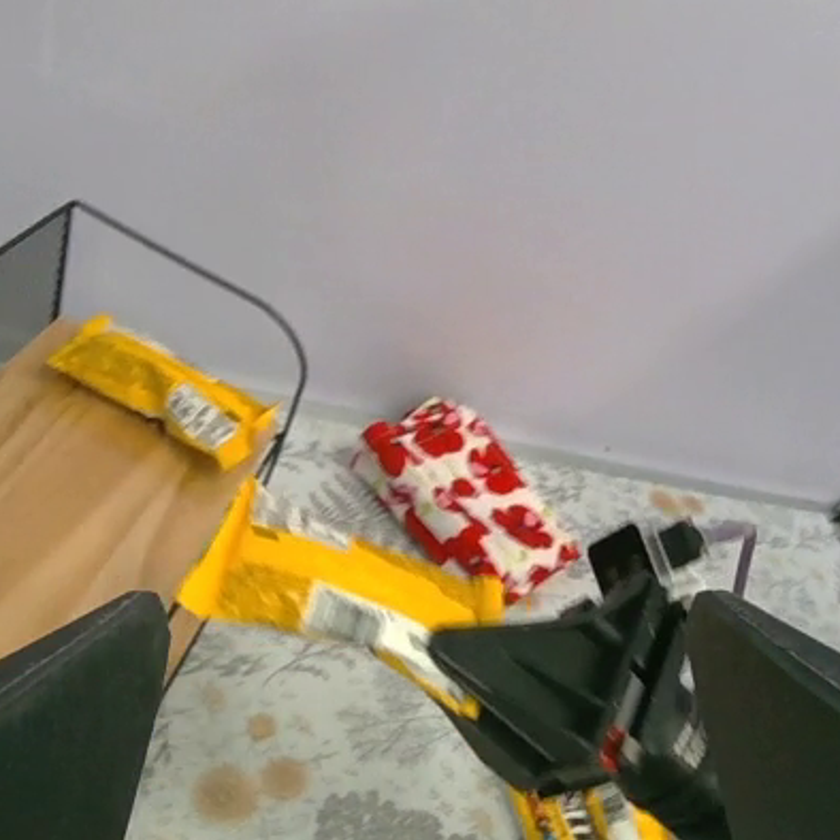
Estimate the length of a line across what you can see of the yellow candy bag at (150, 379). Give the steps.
Physical span ≈ 12.1 cm
Opposite edges: (75, 335), (254, 442)
Span in the image = sqrt((254 - 75)^2 + (442 - 335)^2) = 209 px
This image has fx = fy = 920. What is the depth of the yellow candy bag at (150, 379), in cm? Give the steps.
Depth = focal length * physical span / span in the image = 920 * 12.1 / 209 = 53.3 cm
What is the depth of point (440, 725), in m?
0.674
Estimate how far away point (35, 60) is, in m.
0.609
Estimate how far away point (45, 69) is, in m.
0.614
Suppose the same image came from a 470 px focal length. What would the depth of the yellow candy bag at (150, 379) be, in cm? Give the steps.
Depth = focal length * physical span / span in the image = 470 * 12.1 / 209 = 27.2 cm
